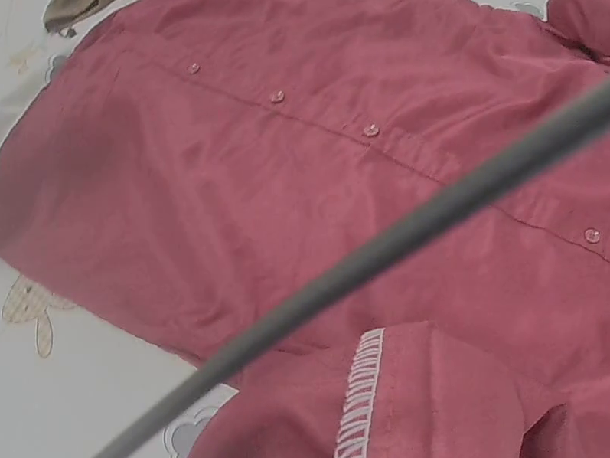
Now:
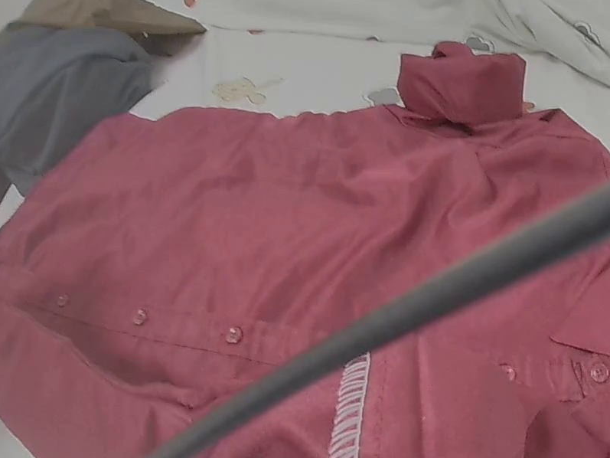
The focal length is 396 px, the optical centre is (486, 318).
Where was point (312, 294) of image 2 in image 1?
[446, 124]
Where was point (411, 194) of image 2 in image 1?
[546, 83]
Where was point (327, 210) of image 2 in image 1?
[471, 71]
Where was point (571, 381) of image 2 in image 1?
out of view
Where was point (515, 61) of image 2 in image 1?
out of view
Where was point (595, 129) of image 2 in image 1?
out of view
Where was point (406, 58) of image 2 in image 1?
out of view
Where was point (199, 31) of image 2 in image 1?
out of view
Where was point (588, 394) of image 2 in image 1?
out of view
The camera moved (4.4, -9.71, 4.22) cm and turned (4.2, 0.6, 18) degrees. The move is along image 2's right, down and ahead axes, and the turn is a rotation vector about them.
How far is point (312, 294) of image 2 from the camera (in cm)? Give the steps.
In image 1: (446, 124)
Lens distortion: too large to triangulate
Depth by eye ~ 26.2 cm
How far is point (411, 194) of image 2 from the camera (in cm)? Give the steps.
In image 1: (546, 83)
Lens distortion: too large to triangulate
Depth by eye ~ 29.3 cm
